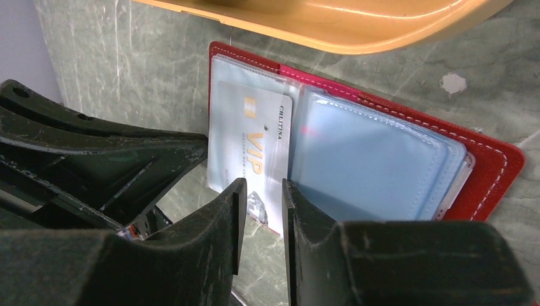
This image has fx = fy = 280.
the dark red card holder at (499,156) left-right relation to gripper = right
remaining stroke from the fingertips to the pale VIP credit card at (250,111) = 1.3 in
